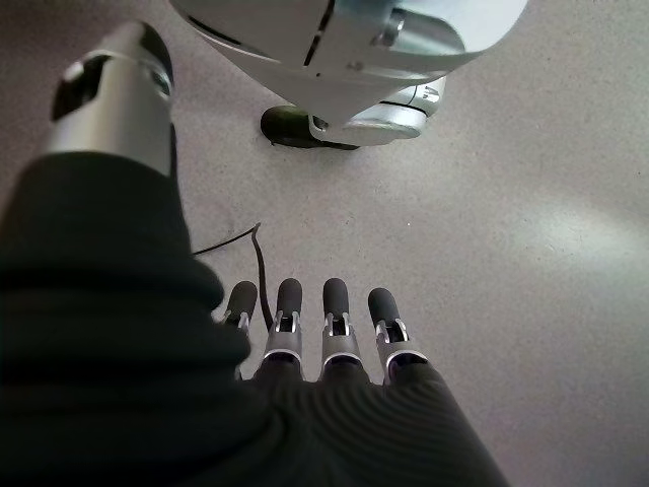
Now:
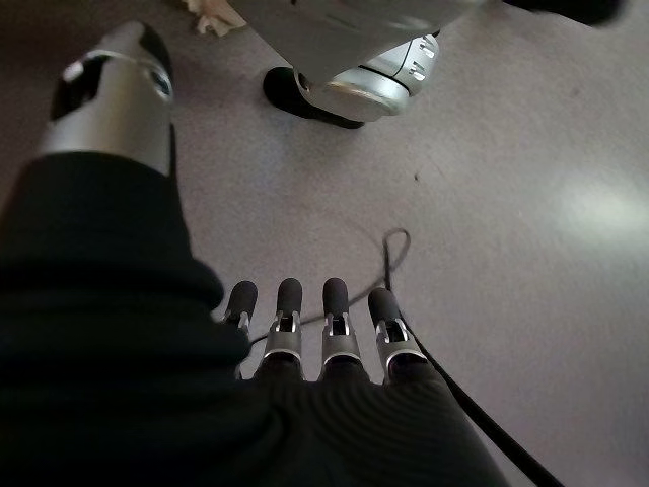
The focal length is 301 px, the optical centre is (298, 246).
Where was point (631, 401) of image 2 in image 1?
[482, 394]
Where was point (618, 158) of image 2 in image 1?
[466, 148]
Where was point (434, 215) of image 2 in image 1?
[283, 192]
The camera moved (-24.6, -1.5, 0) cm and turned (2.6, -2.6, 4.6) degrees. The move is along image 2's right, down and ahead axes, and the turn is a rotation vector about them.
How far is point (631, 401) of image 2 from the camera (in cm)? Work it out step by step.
Same point in image 1: (482, 394)
Lens distortion: too large to triangulate
Depth ≈ 58.6 cm
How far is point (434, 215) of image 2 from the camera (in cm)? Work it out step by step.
Same point in image 1: (283, 192)
Lens distortion: small
Corrected for the turn = (283, 192) rotated by (-2.6, 2.6, -4.6) degrees = (293, 207)
Shift in x = 293 − 434 = -141 px
Pixels from centre = 293 − 298 = -5 px
Depth = (focal length × move right − pixels from centre × move ahead) / shift = (301 × (-24.6) − (-5) × 0) / (-141) = (-7404.6 − 0) / (-141) = -7404.6 / (-141) = 52.5 cm
